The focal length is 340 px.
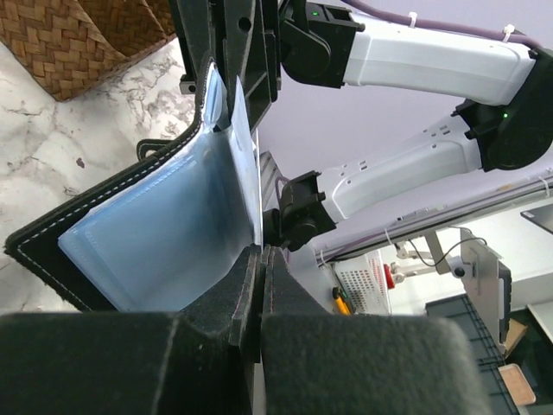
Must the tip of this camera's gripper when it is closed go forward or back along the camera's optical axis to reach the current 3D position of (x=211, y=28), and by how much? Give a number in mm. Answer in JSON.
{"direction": "forward", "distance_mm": 57}

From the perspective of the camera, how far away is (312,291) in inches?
28.92

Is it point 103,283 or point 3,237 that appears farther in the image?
point 3,237

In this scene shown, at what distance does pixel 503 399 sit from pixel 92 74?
2.517m

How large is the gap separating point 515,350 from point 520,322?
9.24 inches

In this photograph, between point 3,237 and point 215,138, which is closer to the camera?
point 215,138

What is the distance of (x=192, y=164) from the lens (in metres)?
0.137

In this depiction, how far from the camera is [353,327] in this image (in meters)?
0.033

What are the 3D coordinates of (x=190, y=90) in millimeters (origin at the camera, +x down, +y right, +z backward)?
(-96, -71, -268)

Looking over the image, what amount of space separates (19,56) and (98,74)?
60 mm

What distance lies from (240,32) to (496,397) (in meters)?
2.493

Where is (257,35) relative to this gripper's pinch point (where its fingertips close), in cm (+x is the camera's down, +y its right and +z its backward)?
(-13.7, -0.8, -7.8)

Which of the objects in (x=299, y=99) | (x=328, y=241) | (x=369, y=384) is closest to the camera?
(x=369, y=384)

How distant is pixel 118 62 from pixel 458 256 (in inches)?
34.59

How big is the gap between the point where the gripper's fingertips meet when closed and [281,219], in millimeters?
329

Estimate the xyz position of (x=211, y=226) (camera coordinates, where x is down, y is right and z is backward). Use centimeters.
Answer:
(0.7, -3.2, -15.7)

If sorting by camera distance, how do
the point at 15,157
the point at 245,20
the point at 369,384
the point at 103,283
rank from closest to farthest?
the point at 369,384
the point at 103,283
the point at 245,20
the point at 15,157

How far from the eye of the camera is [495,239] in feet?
8.553

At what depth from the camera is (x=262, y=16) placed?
22.2cm

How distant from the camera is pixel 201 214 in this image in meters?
0.150

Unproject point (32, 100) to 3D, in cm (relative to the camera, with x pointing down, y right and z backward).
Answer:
(-9.2, -20.4, -27.7)

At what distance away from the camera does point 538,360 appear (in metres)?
2.263

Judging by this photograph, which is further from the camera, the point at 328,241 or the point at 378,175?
the point at 328,241

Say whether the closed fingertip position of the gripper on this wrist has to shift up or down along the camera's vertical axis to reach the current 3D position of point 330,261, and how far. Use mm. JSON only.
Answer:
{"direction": "down", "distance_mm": 106}

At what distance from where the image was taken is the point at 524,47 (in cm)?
33.2

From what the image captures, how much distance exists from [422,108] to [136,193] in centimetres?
69.1

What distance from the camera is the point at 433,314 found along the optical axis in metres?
2.588
